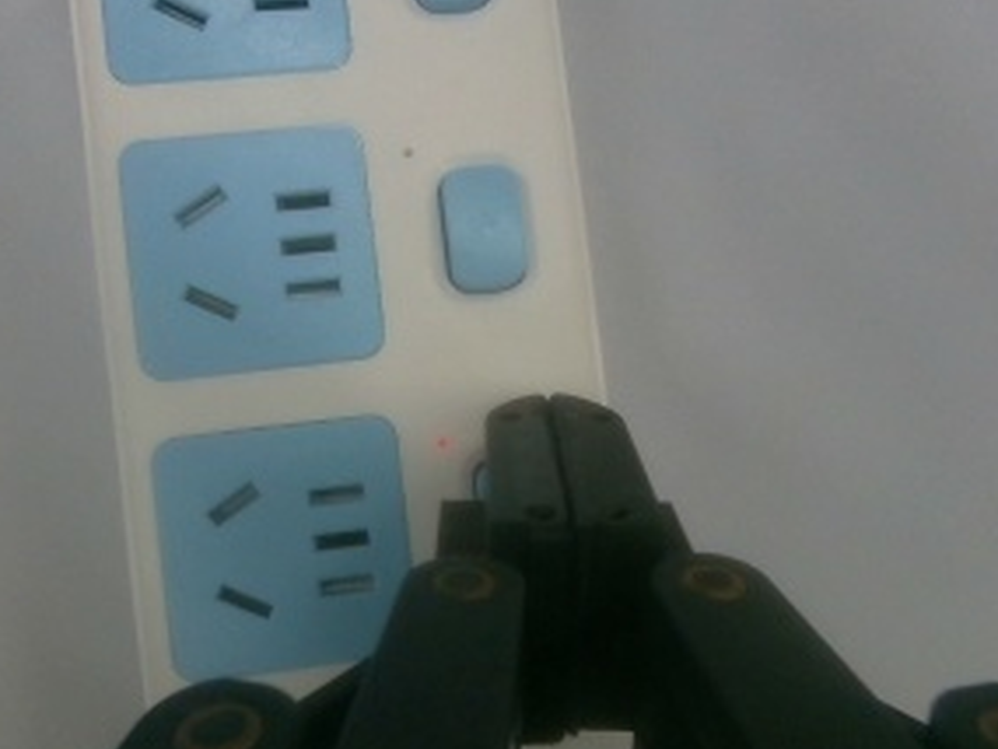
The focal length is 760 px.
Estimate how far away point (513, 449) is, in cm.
8.4
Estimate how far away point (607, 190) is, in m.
0.144
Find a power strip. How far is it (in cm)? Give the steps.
Location: (351, 341)
Edges: (105, 349), (589, 299)
Size in the image = sqrt((589 - 105)^2 + (349 - 299)^2) = 487 px
Real size: about 6.9 cm
Distance = focal length * real size / size in the image = 760 * 6.9 / 487 = 10.8 cm
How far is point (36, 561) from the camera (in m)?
0.132
